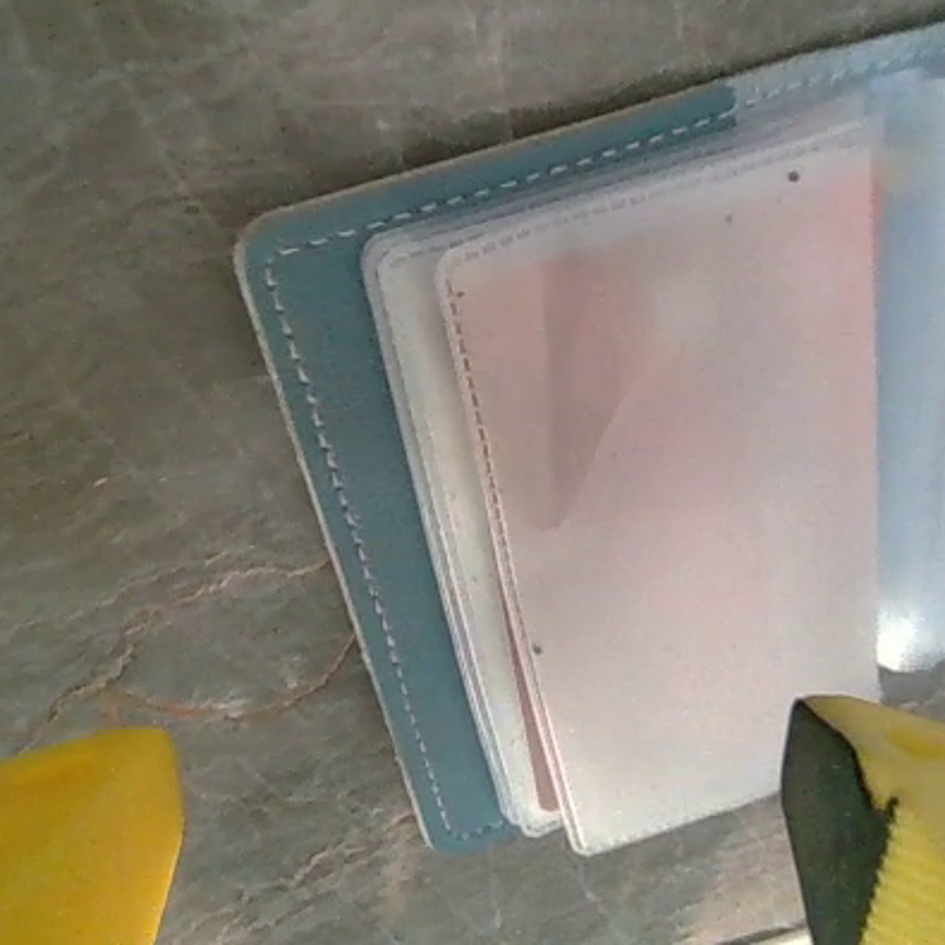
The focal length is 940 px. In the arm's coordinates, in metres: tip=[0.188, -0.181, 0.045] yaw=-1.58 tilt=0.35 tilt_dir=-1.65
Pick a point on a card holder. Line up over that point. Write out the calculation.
Card holder: pixel (324, 467)
Going straight down, the gripper lands at: (394, 562)
Offset right in the image ≈ -0.007 m
Offset up in the image ≈ 0.014 m
Image right, in the arm's axes = (cos(yaw), sin(yaw)) = (cos(-1.58), sin(-1.58)) = (-0.009, -1.000)
Image up, in the arm's axes = (-sin(yaw), cos(yaw)) = (1.000, -0.009)
Move = offset right × image right + offset up × image up = -0.007 × (-0.009, -1.000) + 0.014 × (1.000, -0.009) = (0.014, 0.007) m
Goal = tip + move = (0.188, -0.181) + (0.014, 0.007) = (0.202, -0.174) m
Distance to move = √(0.014² + 0.007²) = 0.016 m
Lined up before moving (within 0.02 m)? 0.016 < 0.02, so yes
